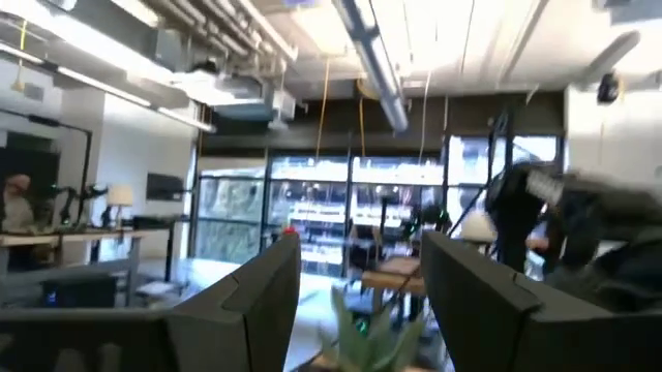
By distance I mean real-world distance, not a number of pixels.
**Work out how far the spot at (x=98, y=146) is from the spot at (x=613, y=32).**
516.3 centimetres.

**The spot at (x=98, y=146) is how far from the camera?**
376.1 centimetres.

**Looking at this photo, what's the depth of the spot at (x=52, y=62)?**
329.2 centimetres.

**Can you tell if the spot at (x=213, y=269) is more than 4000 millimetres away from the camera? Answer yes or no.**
Yes.

